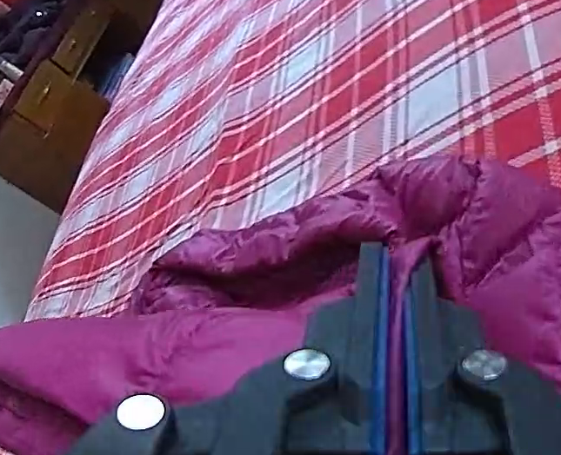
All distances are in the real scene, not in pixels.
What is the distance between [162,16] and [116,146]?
530mm

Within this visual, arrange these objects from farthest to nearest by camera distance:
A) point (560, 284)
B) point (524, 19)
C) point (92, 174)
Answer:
point (92, 174) > point (524, 19) > point (560, 284)

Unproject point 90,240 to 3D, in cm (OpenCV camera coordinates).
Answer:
(-30.6, 3.0, 82.0)

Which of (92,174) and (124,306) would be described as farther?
(92,174)

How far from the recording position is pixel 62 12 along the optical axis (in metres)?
2.156

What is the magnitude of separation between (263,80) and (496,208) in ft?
1.343

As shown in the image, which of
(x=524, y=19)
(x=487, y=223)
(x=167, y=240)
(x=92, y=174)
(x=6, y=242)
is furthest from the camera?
(x=6, y=242)

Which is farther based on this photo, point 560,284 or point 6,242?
point 6,242

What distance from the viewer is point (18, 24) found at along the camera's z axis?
2099 millimetres

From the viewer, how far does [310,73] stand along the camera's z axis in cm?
52.9

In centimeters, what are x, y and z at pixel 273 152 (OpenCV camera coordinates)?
(-0.7, -7.1, 50.5)

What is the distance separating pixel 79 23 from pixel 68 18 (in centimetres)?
6.2

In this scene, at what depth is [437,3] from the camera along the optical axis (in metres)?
0.417

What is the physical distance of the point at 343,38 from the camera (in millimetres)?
514

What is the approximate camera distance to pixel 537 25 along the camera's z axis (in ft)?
1.038

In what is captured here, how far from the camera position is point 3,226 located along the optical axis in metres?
2.318

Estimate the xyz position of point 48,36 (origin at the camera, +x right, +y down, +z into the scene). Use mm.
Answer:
(-1047, -765, 2067)

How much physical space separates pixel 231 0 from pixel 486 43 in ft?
2.114

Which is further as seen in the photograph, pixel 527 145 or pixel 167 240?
pixel 167 240

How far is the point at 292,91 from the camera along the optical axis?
539 mm

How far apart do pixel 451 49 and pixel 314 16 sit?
260 mm

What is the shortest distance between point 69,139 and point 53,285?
136.9 cm

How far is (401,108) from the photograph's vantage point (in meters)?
0.389
